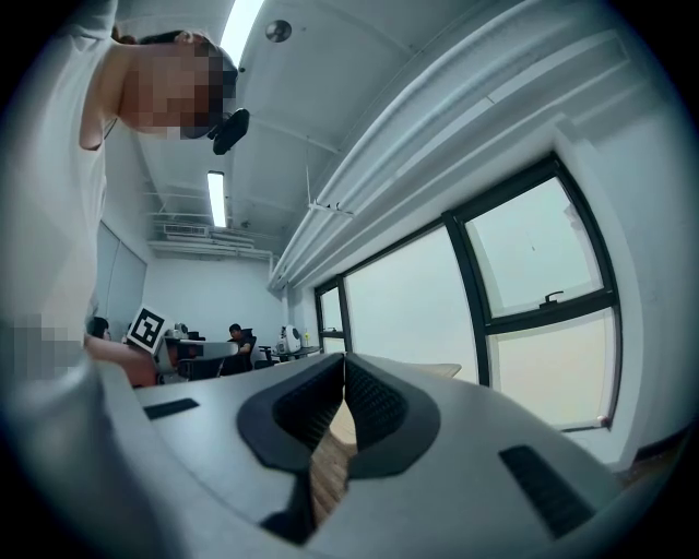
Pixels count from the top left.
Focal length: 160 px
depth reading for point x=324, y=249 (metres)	2.2
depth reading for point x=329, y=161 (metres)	2.2
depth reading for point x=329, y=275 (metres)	2.5
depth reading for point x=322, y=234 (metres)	1.7
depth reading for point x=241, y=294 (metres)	3.4
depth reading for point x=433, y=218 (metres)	1.3
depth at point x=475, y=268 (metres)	1.0
